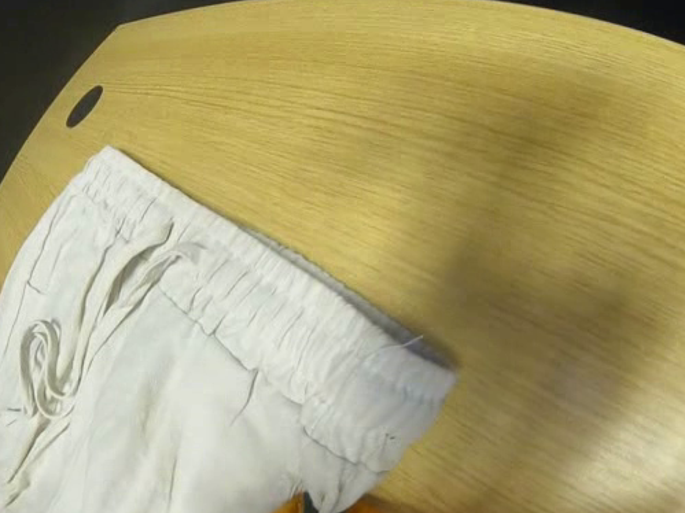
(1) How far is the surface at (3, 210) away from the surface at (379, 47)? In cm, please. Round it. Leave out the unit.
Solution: 44
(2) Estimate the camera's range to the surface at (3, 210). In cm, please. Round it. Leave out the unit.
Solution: 39
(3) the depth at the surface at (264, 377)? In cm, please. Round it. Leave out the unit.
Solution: 15
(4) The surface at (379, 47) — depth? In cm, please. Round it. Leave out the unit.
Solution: 21
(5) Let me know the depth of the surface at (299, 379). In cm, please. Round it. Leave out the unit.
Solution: 15
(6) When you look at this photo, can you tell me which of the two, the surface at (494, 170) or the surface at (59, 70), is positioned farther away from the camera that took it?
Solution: surface at (59, 70)
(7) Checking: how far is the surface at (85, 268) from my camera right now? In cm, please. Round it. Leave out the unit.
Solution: 23
